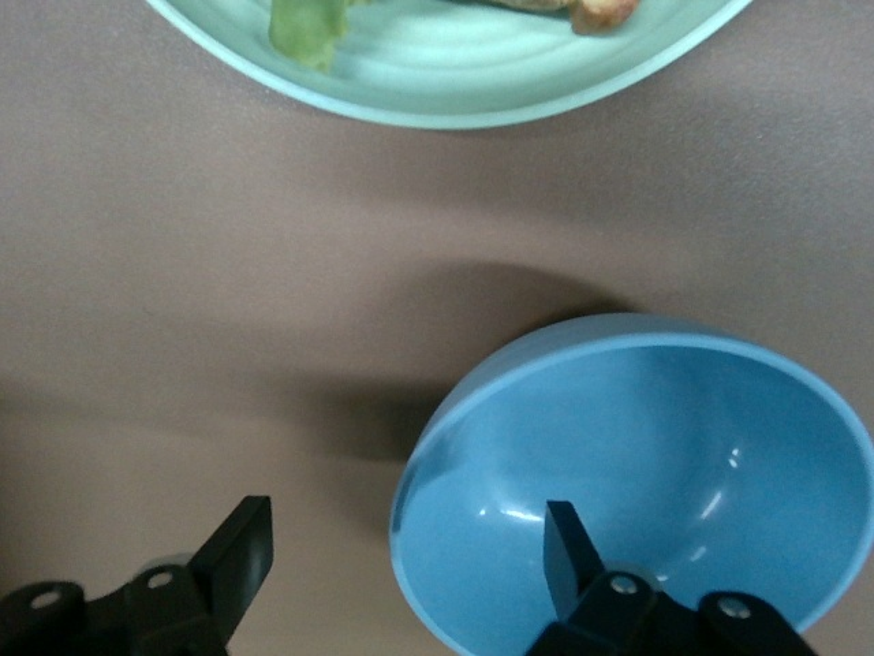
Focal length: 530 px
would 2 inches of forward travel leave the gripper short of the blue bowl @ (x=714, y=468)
nope
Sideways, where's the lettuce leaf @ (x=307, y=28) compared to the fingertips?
0.020 metres to the left
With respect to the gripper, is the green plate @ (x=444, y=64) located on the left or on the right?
right
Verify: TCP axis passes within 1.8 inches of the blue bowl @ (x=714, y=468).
nope
